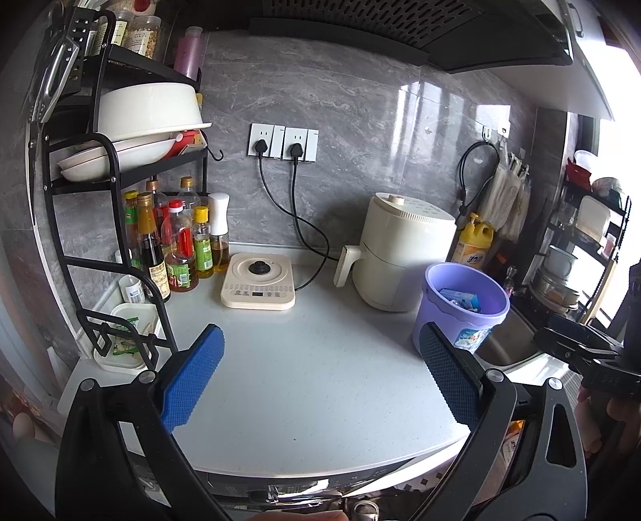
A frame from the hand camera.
Using depth, how far is the spot at pixel <409, 156> from the spot at pixel <419, 238> (metres)? No need to be exact. Number only.
0.29
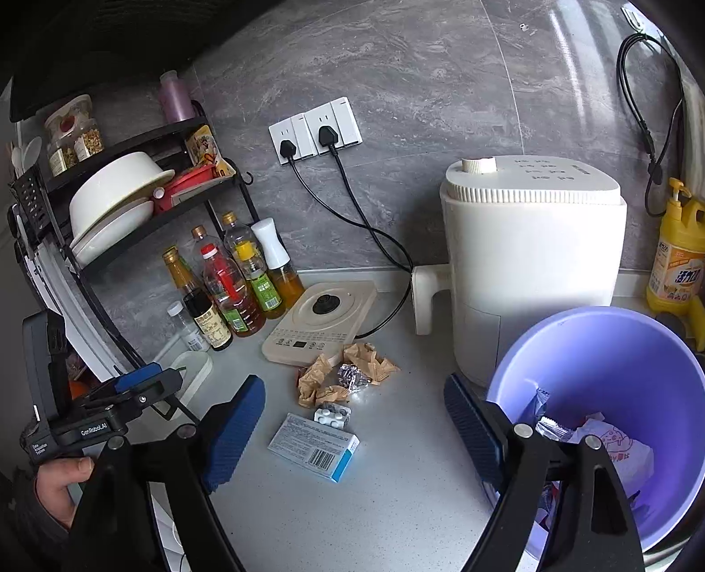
Using depth, how far is the spot at pixel <504, 296> from the spot at pixel <457, 130> (metres)? No need to be exact. Number only.
0.28
